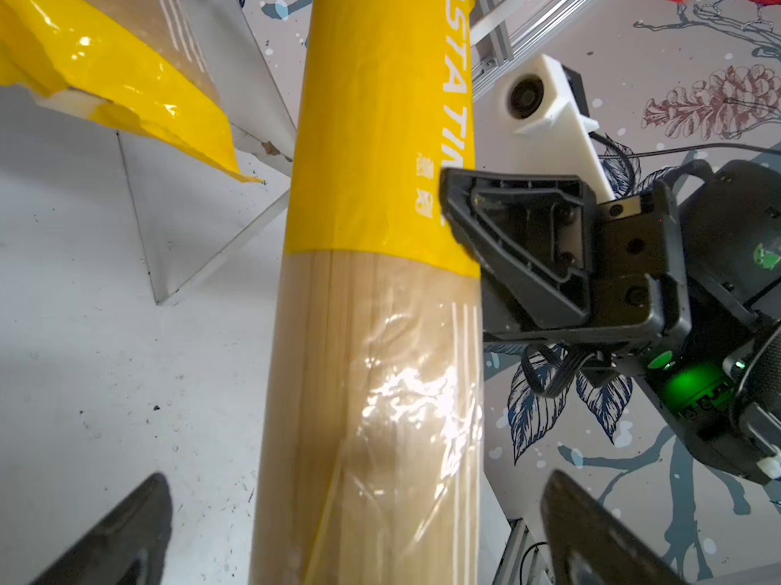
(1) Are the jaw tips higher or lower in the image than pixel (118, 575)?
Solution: Higher.
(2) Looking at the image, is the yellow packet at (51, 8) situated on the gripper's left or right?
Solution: Left.
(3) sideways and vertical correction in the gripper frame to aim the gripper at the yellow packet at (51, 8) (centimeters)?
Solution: Left 7.0 centimeters, up 9.7 centimeters.
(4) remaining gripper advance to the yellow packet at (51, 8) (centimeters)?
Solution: Approx. 4.7 centimeters.
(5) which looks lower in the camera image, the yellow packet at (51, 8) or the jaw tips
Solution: The jaw tips.
